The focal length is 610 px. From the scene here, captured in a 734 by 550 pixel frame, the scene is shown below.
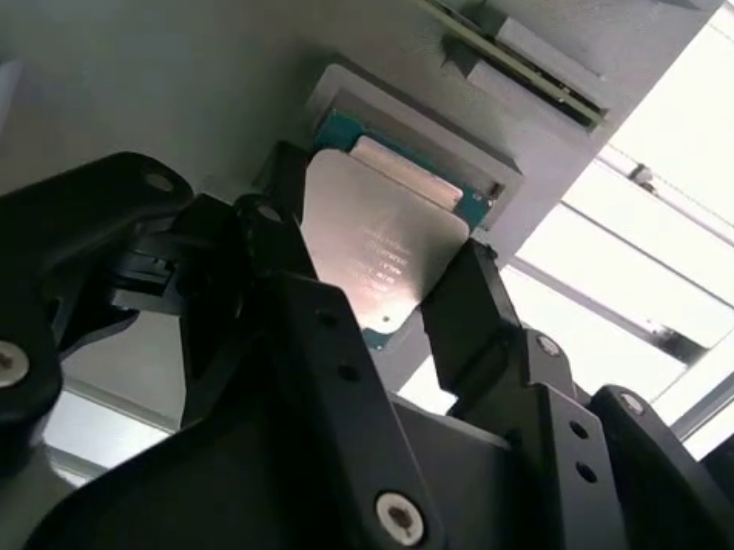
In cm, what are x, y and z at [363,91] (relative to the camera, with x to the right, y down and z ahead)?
(-0.1, -4.3, 14.2)

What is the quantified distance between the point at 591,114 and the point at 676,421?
14.2 cm

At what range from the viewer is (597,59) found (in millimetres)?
151

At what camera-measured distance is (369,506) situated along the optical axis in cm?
6.2

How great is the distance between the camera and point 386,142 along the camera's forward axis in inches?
5.46

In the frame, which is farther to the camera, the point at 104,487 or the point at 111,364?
the point at 111,364

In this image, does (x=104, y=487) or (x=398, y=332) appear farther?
(x=398, y=332)

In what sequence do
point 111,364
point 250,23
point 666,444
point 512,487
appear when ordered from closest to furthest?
point 512,487 < point 666,444 < point 250,23 < point 111,364

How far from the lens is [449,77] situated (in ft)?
0.500

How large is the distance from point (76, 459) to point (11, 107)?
0.456ft

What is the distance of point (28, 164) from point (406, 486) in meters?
0.145

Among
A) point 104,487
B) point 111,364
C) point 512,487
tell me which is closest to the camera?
point 104,487

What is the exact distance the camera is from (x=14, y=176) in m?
0.162

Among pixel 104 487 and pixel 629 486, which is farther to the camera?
pixel 629 486

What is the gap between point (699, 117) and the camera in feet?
0.553

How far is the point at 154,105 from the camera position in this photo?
0.154 m

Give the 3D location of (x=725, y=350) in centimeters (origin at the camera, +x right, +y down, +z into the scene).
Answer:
(11.9, 2.5, 20.9)

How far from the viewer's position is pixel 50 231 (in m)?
0.081

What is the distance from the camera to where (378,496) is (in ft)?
0.211

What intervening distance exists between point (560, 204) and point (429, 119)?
0.055 metres

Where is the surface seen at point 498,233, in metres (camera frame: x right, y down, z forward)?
(0.037, -0.012, 0.175)

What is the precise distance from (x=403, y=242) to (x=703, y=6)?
0.079 meters

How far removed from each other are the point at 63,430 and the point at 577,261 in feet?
0.620
